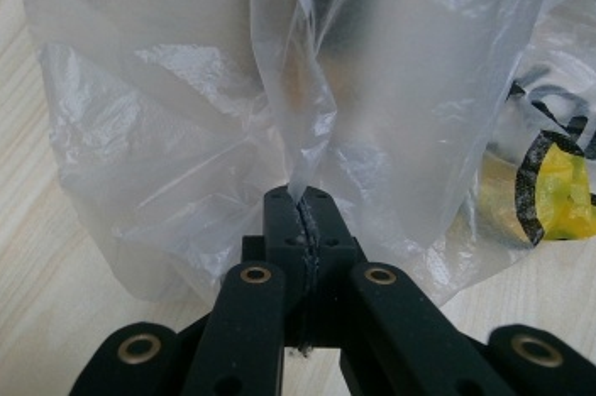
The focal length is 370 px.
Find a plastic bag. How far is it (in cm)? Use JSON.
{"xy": [380, 65], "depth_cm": 13.6}
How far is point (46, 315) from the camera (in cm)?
14.6
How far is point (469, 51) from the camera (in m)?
0.131
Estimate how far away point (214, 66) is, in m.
0.182
